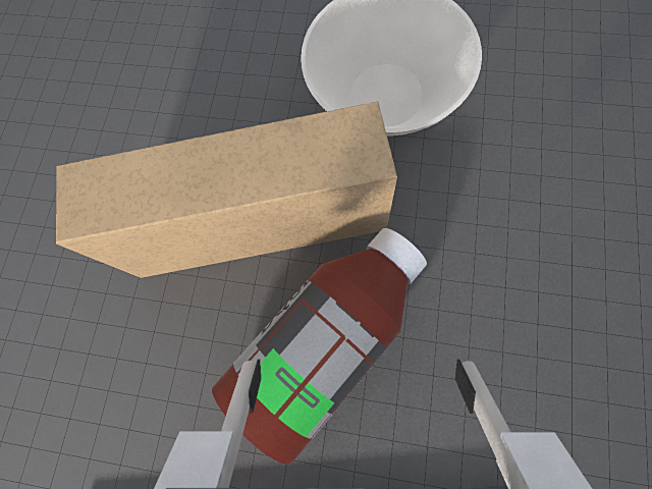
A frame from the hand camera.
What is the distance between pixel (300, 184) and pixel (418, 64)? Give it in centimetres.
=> 14.7
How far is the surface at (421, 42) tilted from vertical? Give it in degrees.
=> 36
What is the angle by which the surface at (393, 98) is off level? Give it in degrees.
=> 0
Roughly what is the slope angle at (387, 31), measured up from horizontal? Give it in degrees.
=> 54
